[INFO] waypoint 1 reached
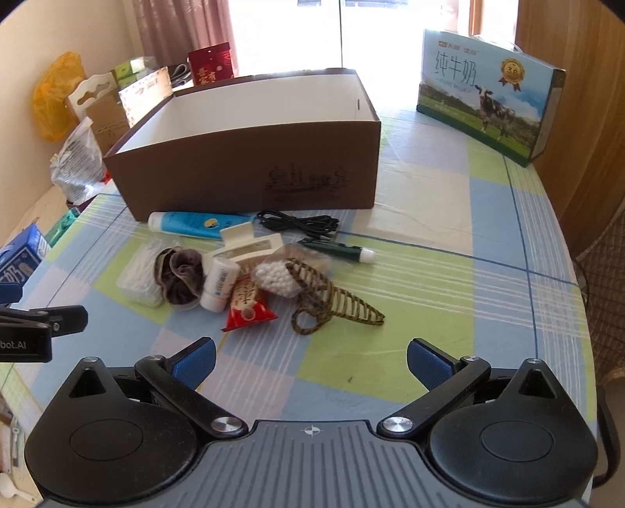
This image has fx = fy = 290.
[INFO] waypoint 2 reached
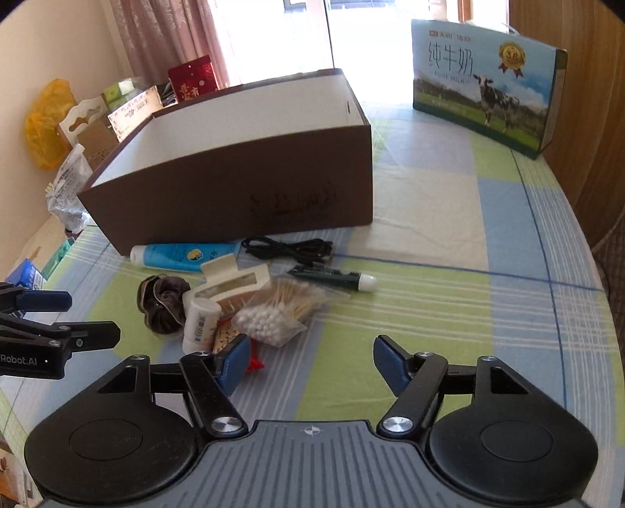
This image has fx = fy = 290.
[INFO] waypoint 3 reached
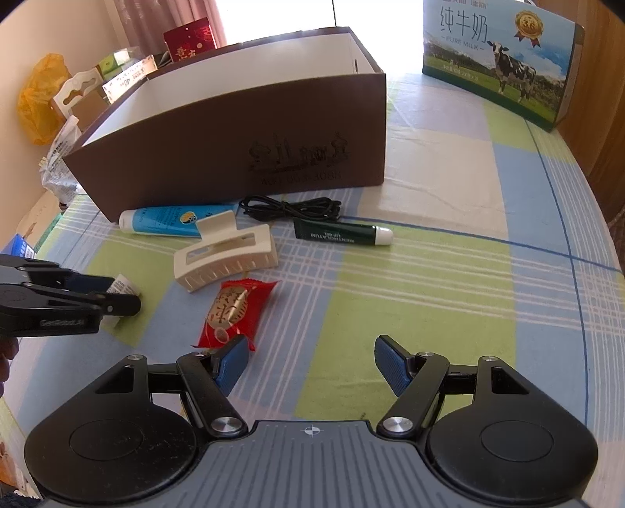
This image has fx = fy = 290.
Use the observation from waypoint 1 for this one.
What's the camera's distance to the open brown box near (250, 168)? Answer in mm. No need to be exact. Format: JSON {"value_mm": 309}
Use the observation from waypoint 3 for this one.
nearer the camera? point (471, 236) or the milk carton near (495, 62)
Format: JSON {"value": "point (471, 236)"}
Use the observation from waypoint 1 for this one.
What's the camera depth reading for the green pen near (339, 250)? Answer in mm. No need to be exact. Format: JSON {"value_mm": 306}
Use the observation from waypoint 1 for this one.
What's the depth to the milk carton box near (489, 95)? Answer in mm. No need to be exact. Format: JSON {"value_mm": 386}
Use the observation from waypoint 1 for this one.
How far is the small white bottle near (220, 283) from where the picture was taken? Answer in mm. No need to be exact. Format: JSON {"value_mm": 257}
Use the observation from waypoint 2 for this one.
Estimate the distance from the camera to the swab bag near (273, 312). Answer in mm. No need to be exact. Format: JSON {"value_mm": 207}
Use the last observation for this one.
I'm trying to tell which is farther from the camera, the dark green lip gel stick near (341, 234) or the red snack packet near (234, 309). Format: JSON {"value": "dark green lip gel stick"}
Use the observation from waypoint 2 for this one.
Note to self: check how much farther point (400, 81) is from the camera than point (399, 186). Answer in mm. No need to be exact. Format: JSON {"value_mm": 1002}
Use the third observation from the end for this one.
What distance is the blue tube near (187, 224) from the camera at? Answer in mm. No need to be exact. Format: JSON {"value_mm": 343}
